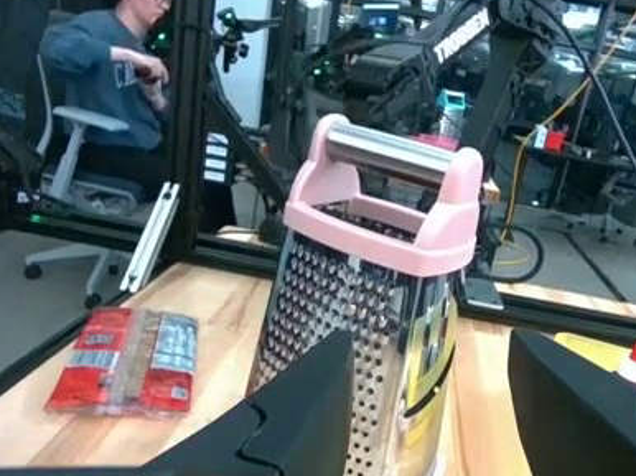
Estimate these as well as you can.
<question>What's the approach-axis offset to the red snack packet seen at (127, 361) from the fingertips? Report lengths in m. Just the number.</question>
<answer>0.314</answer>
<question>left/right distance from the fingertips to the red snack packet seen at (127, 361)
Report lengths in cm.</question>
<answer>left: 24.3</answer>
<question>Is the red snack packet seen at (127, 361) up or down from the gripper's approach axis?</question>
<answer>down</answer>
